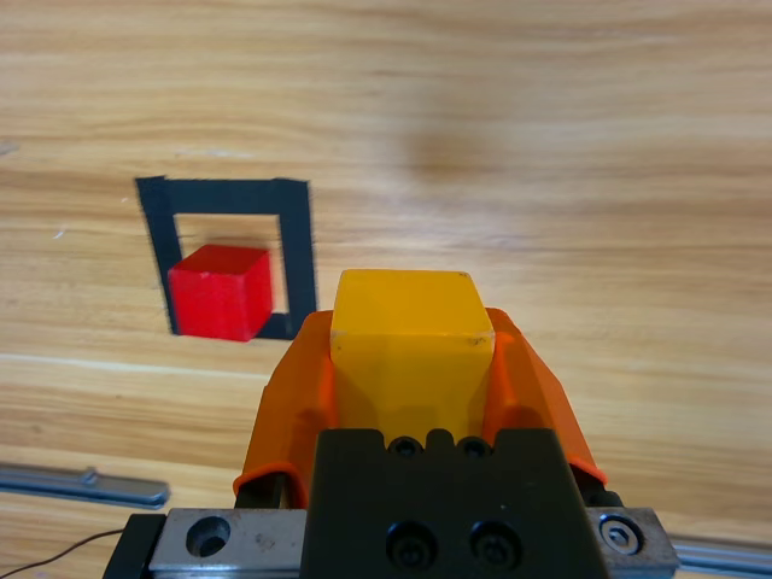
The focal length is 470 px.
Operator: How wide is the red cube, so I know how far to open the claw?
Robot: Best guess: 55 millimetres.
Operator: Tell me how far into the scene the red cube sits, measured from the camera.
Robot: 244 millimetres, roughly.
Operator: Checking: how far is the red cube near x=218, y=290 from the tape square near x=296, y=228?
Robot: Approximately 55 millimetres.
